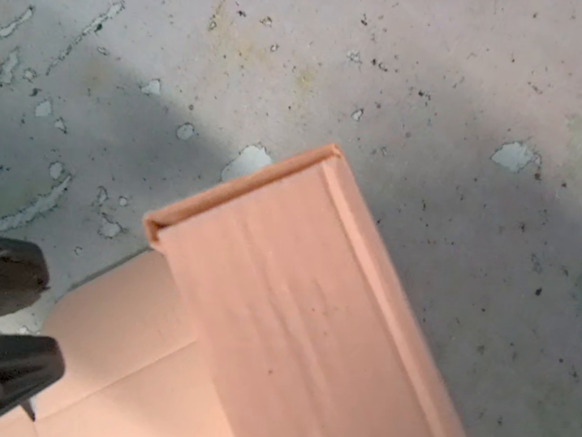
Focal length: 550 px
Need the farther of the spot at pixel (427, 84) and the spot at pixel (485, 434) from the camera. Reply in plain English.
Farther: the spot at pixel (427, 84)

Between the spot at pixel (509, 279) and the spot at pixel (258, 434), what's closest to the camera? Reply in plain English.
the spot at pixel (258, 434)

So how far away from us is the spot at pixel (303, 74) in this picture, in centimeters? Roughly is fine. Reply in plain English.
Maybe 23cm.

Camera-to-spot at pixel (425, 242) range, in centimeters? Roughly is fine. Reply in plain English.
20cm.

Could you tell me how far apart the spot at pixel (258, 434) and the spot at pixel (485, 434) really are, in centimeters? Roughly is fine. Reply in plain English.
Roughly 12cm in a straight line.

